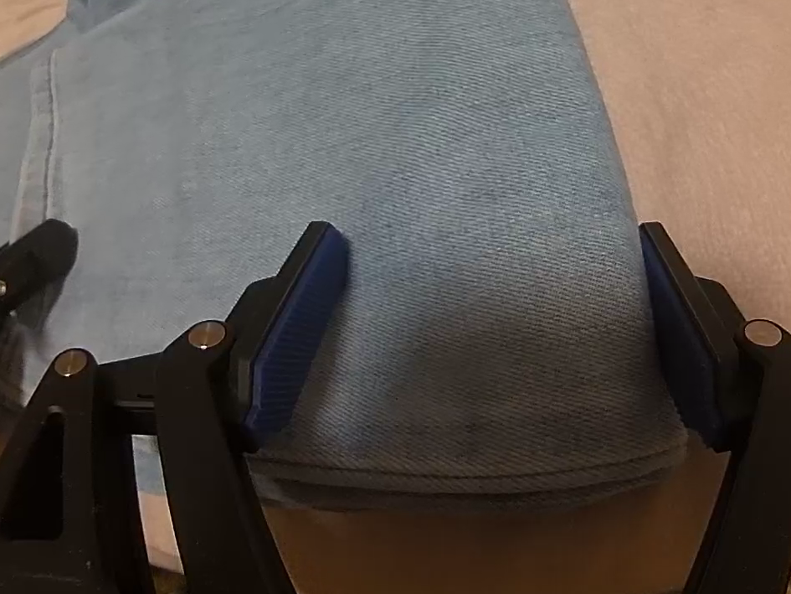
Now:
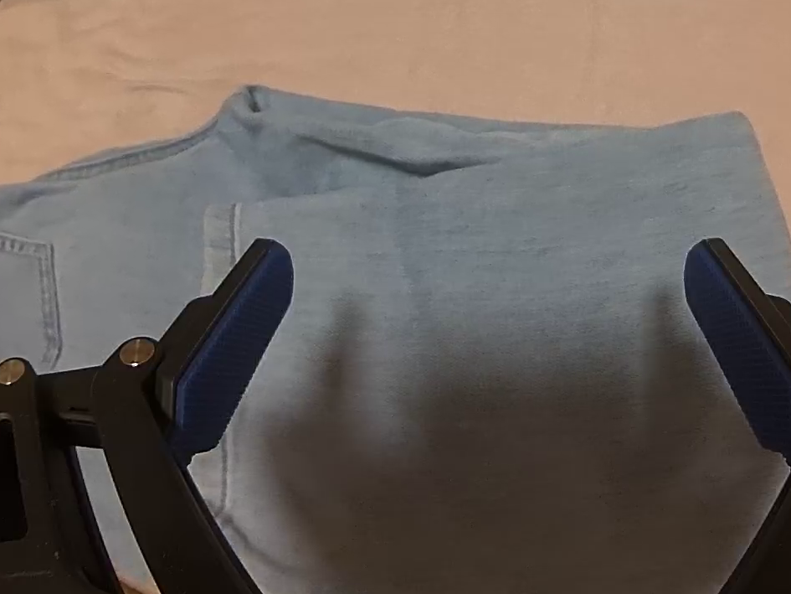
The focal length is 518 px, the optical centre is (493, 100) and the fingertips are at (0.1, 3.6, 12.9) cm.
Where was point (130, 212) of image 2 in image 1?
[3, 98]
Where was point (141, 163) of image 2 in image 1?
[15, 60]
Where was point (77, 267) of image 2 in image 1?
out of view
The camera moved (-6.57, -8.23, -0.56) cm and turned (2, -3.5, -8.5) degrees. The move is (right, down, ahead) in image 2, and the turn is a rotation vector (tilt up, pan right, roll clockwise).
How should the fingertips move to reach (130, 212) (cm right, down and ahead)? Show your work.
Same point in image 1: (3, 98)
Lens distortion: too large to triangulate
Estimated depth ≈ 19.3 cm
Right of the camera ≈ -16.8 cm
Down from the camera ≈ 5.2 cm
Offset = (right, down, depth) - fingertips = (-16.8, 5.2, 19.3) - (0.1, 3.6, 12.9) = (-16.9, 1.6, 6.4) cm
Between the fingers? no
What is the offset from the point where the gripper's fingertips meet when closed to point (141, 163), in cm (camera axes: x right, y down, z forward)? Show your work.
Same point in image 1: (15, 60)
Lens distortion: too large to triangulate
Estimated depth ≈ 21.0 cm
Right of the camera ≈ -17.3 cm
Down from the camera ≈ 3.1 cm
Offset = (right, down, depth) - fingertips = (-17.3, 3.1, 21.0) - (0.1, 3.6, 12.9) = (-17.4, -0.5, 8.1) cm
Between the fingers? no
